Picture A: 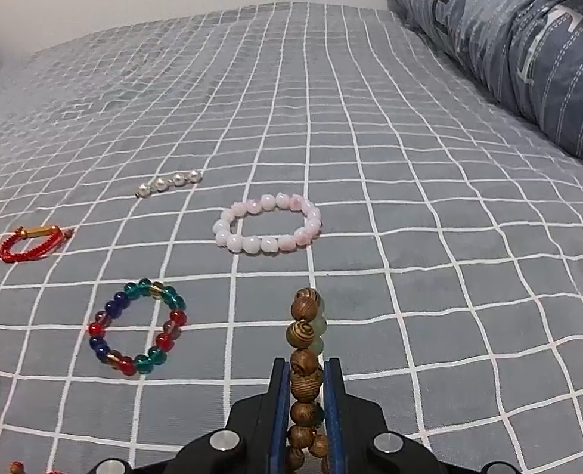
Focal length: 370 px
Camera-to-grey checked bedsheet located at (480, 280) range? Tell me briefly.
Maybe 22.1 centimetres.
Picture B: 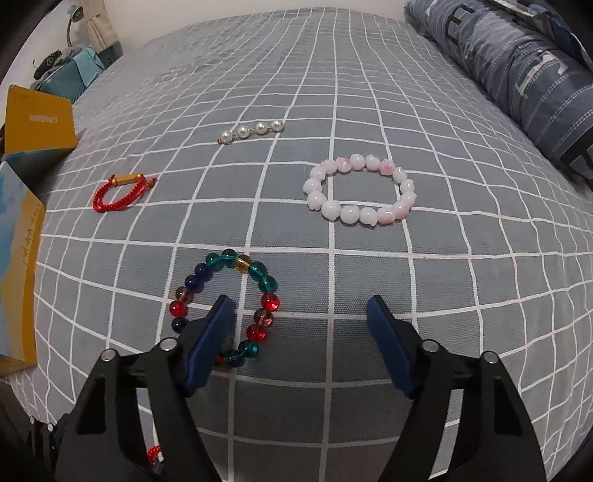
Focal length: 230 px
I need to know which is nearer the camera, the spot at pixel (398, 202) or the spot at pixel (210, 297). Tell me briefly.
The spot at pixel (210, 297), by the look of it.
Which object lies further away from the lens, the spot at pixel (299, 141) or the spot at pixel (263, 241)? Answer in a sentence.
The spot at pixel (299, 141) is farther.
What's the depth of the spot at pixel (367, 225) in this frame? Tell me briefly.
Close to 14.0 centimetres.
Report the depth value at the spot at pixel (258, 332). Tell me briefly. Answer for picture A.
20.2 centimetres, roughly.
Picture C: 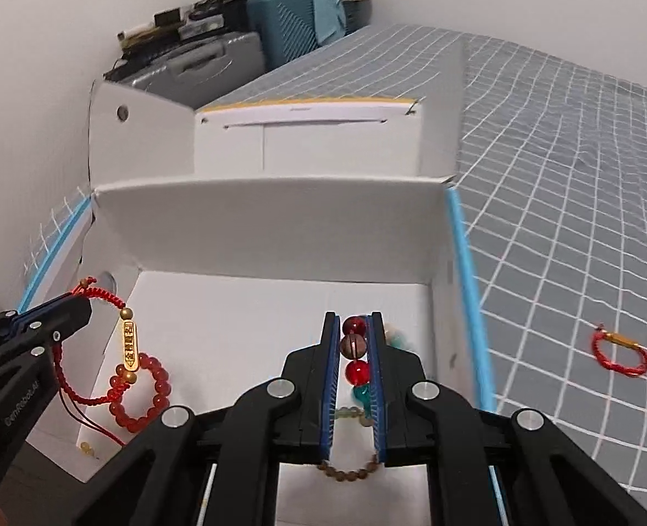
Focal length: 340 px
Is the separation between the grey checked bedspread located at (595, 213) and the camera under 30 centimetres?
Nope
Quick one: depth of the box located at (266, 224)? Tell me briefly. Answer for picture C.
28.2 centimetres.
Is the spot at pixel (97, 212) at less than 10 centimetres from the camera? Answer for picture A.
Nope
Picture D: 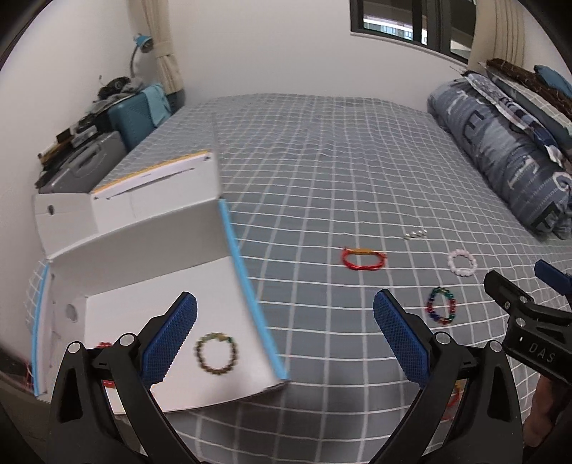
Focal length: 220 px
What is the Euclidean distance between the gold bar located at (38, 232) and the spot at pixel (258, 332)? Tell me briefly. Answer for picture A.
Roughly 23.4 centimetres.
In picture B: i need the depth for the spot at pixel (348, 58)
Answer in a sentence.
I'd say 35.1 centimetres.
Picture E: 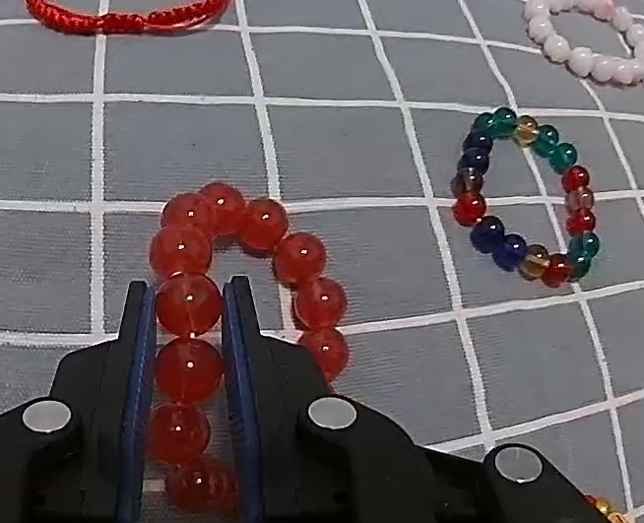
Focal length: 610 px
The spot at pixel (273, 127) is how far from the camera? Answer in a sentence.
It's roughly 18.2 centimetres from the lens.
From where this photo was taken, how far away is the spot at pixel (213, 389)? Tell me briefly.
12.0 centimetres.
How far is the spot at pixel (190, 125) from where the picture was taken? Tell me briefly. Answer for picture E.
17.4 centimetres, roughly.
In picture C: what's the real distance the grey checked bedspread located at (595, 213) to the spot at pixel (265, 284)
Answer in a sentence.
That's roughly 45.3 centimetres.
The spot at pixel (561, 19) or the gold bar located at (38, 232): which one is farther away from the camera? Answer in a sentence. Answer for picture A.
The spot at pixel (561, 19) is further.
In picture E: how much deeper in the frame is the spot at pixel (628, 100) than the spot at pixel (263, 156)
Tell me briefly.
7.0 centimetres behind.
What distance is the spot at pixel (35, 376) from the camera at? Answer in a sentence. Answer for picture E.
That's 13.2 centimetres.
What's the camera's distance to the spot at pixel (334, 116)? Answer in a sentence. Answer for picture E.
The depth is 19.2 centimetres.
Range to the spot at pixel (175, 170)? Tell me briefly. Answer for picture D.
Maybe 45.0 centimetres.
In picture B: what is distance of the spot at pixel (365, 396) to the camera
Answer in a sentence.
The camera is 9.4 centimetres from the spot at pixel (365, 396).
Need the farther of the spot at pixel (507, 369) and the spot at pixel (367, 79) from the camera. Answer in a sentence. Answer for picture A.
The spot at pixel (367, 79) is deeper.
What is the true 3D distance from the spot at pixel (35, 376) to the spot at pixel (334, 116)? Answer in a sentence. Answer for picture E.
My estimate is 12.0 centimetres.
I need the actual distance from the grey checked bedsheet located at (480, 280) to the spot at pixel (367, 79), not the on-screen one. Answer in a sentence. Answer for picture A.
That's roughly 47.9 centimetres.
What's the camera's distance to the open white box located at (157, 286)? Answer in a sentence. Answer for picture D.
The open white box located at (157, 286) sits about 31.5 centimetres away.
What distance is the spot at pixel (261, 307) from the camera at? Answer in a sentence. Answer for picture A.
It's roughly 21.6 centimetres from the lens.
